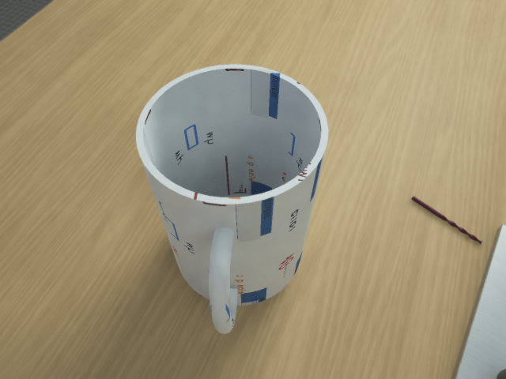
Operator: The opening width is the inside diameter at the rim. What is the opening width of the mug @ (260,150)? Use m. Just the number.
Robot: 0.09
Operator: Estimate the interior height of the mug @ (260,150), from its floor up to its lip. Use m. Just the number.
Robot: 0.13
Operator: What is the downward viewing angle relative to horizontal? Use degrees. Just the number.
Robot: 54
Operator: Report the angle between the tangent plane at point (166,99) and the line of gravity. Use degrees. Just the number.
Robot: 0
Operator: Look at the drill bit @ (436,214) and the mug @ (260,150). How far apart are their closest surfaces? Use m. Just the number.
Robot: 0.10
